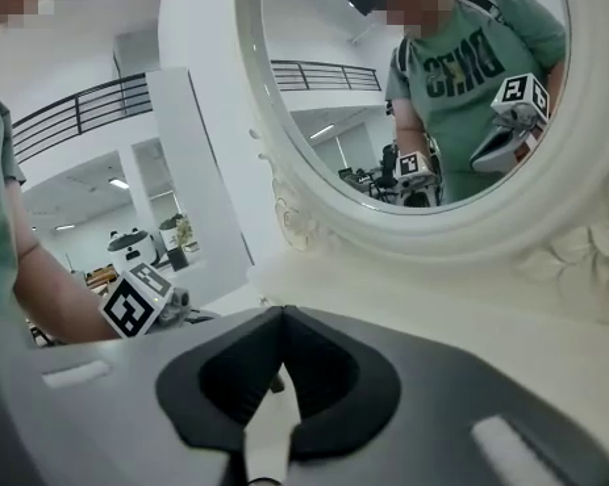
[INFO] the point at (x=142, y=196) compared to the point at (x=149, y=160), nearer: point at (x=142, y=196)
[INFO] the point at (x=209, y=281) compared to the point at (x=462, y=269), nearer: point at (x=462, y=269)
[INFO] the point at (x=330, y=209) compared to the point at (x=113, y=302), nearer: point at (x=113, y=302)
